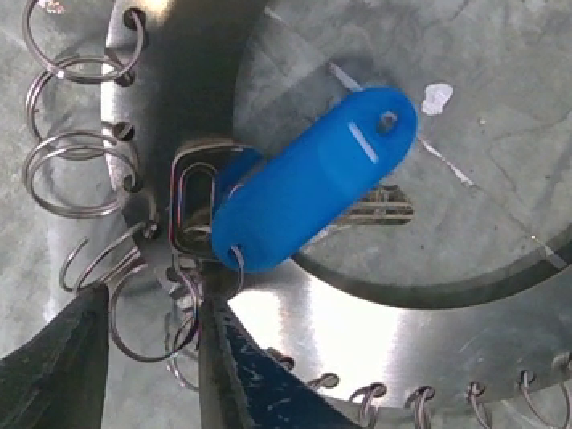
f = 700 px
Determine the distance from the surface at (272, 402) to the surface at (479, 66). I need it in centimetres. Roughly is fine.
Best guess: 9 centimetres.
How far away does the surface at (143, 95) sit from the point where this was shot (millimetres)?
138 millimetres from the camera.
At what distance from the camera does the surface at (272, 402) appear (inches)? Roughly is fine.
3 inches.
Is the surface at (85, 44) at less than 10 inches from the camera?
Yes.
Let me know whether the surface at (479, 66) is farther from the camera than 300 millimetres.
No.
